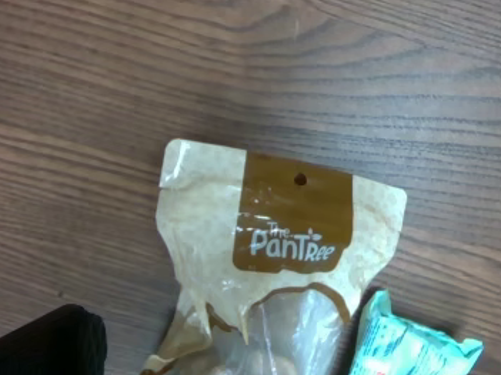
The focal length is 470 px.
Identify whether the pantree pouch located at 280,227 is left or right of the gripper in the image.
left
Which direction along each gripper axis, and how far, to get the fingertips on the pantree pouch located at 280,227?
2.0 cm left, 6.8 cm down, 14.3 cm forward
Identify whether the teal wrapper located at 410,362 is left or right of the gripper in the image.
right
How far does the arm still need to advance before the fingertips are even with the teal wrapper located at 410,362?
12.8 cm
